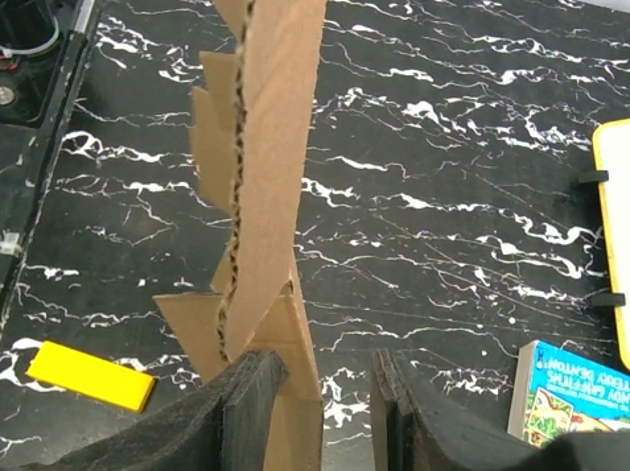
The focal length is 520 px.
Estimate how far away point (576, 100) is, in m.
0.650
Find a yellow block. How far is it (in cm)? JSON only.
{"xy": [58, 366], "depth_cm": 39.4}
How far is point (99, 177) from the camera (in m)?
0.475
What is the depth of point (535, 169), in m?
0.591
